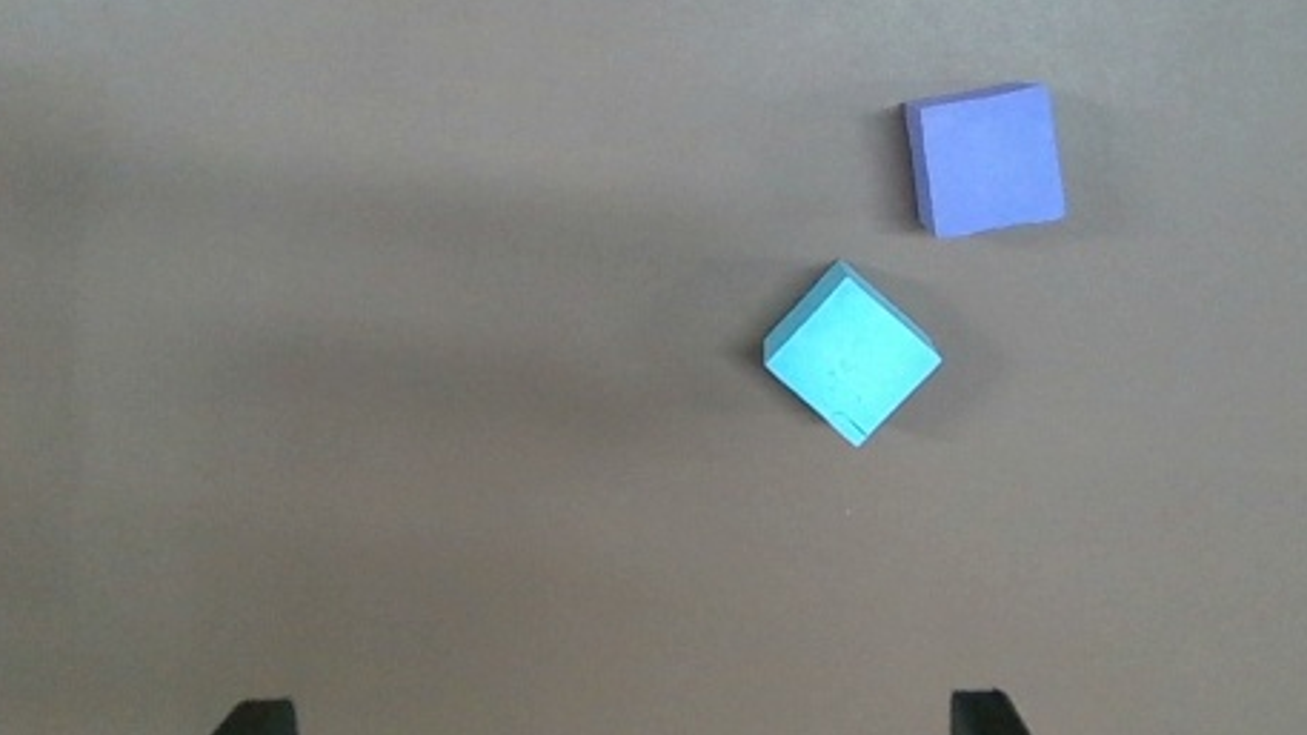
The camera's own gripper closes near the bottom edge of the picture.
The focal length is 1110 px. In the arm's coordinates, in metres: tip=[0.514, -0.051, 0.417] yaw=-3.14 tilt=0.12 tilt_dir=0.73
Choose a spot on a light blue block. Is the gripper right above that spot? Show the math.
Light blue block: at (845, 350)
Spot straight below the gripper: (743, 264)
Offset right in the image ≈ 0.051 m
Offset up in the image ≈ -0.032 m
Image right, in the arm's axes = (cos(yaw), sin(yaw)) = (cos(-3.14), sin(-3.14)) = (-1.000, -0.002)
Image up, in the arm's axes = (-sin(yaw), cos(yaw)) = (0.002, -1.000)
Move = offset right × image right + offset up × image up = 0.051 × (-1.000, -0.002) + (-0.032) × (0.002, -1.000) = (-0.051, 0.032) m
Goal = tip + move = (0.514, -0.051) + (-0.051, 0.032) = (0.463, -0.019) m
Length of the move = √((-0.051)² + 0.032²) = 0.060 m
Lined up (within 0.02 m)? 0.060 ≥ 0.02, so no
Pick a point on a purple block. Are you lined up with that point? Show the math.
Purple block: at (985, 144)
Spot straight below the gripper: (743, 264)
Offset right in the image ≈ 0.112 m
Offset up in the image ≈ 0.065 m
Image right, in the arm's axes = (cos(yaw), sin(yaw)) = (cos(-3.14), sin(-3.14)) = (-1.000, -0.002)
Image up, in the arm's axes = (-sin(yaw), cos(yaw)) = (0.002, -1.000)
Move = offset right × image right + offset up × image up = 0.112 × (-1.000, -0.002) + 0.065 × (0.002, -1.000) = (-0.112, -0.065) m
Goal = tip + move = (0.514, -0.051) + (-0.112, -0.065) = (0.402, -0.116) m
Length of the move = √((-0.112)² + (-0.065)²) = 0.129 m
Lined up (within 0.02 m)? 0.129 ≥ 0.02, so no
